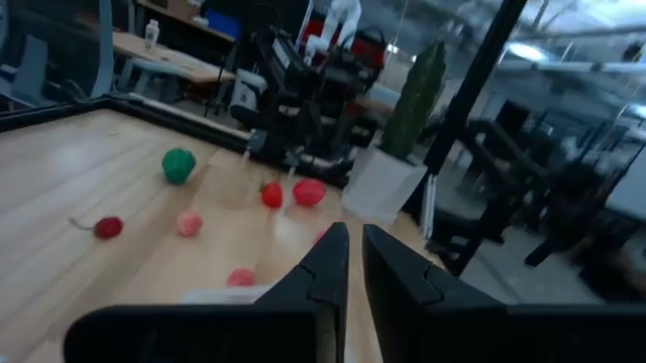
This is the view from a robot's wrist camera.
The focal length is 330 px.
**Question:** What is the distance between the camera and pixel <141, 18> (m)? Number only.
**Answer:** 3.06

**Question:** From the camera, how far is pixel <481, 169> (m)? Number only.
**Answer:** 0.82

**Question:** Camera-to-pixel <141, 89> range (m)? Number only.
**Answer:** 1.61

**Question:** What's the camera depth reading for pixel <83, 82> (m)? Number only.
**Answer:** 1.41

